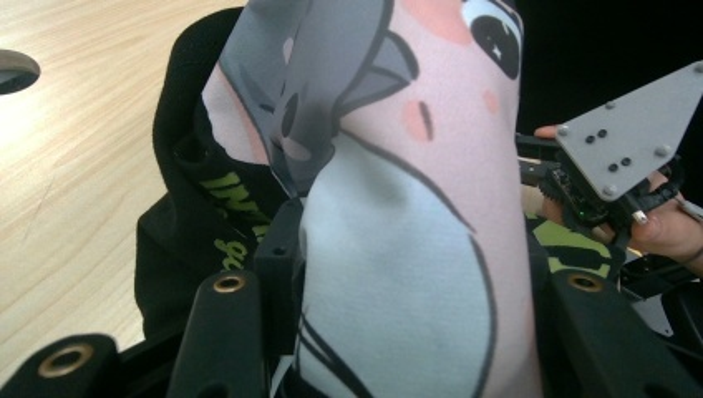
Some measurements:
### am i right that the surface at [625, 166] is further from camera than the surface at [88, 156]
Nope

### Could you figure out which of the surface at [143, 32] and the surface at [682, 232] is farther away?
The surface at [143, 32]

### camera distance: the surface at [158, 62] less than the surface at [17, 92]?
Nope

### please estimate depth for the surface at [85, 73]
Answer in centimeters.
28.0 cm

